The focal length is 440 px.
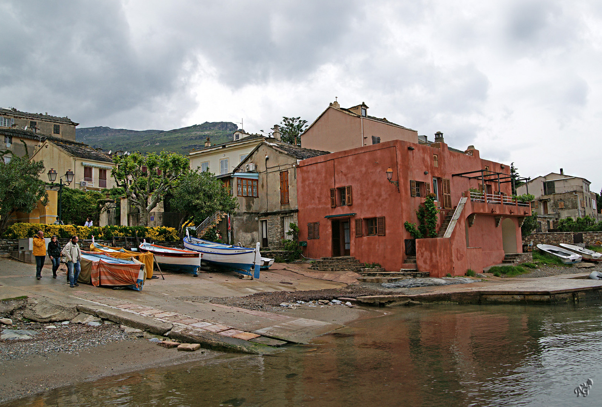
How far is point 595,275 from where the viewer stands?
21.0 meters

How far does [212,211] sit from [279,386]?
20313 millimetres

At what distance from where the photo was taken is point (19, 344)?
8438 mm

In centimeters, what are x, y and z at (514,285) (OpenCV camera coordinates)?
(891, 344, 1820)

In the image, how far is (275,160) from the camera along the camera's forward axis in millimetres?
30172

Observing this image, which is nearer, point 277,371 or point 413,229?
point 277,371

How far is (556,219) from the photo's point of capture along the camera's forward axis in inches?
1940

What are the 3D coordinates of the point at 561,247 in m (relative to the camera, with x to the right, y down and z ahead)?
(19.45, 3.28, 32.53)

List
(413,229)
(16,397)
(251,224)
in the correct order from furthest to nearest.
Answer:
1. (251,224)
2. (413,229)
3. (16,397)

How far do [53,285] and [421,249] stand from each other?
16339 millimetres

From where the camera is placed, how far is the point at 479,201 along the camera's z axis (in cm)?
2542

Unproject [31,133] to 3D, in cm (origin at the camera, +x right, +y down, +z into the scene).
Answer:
(-3049, -795, 4928)

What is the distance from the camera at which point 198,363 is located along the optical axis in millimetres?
8008

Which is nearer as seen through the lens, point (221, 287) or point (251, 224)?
point (221, 287)

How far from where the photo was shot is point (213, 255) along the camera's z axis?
21.1m

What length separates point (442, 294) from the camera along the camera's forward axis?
16.5m

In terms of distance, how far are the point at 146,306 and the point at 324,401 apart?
7025 millimetres

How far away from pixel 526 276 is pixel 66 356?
23.3 m

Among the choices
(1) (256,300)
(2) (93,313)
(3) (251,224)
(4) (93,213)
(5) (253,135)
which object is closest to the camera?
(2) (93,313)

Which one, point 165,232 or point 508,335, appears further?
point 165,232

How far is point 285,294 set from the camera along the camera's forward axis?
16375 mm

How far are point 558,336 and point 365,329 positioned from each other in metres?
4.54

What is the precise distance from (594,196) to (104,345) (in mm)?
67196
